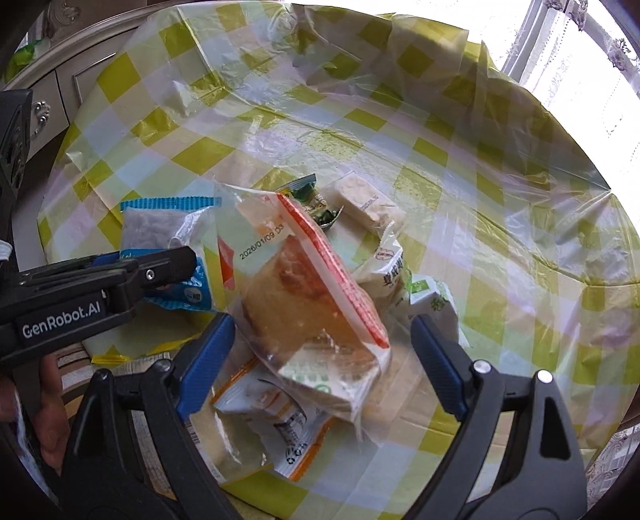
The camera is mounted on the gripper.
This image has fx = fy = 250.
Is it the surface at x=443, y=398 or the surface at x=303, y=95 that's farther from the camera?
The more distant is the surface at x=303, y=95.
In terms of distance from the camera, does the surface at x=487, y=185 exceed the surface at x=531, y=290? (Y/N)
Y.
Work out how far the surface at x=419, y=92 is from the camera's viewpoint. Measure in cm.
Depth: 37.3 cm.
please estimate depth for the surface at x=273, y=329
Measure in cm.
Roughly 9.5 cm.
